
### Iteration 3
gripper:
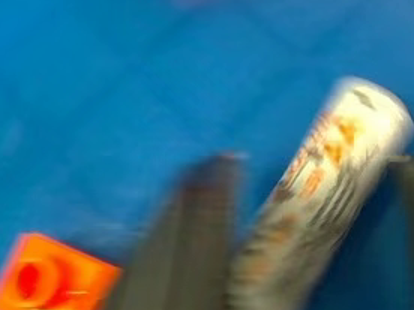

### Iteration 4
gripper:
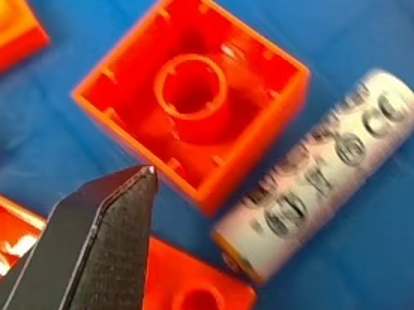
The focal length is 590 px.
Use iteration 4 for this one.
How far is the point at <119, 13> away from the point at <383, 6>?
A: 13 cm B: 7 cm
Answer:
B
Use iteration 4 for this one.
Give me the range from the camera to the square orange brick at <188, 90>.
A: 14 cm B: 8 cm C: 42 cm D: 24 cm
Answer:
A
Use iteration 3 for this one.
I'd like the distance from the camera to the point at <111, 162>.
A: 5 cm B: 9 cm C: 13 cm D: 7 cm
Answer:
C
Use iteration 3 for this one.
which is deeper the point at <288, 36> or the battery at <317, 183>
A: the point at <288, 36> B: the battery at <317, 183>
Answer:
A
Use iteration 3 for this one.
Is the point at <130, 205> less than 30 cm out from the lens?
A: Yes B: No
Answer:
A
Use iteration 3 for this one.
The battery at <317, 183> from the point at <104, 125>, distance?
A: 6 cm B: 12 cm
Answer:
A
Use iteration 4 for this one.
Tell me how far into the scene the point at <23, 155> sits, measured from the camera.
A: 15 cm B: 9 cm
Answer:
A
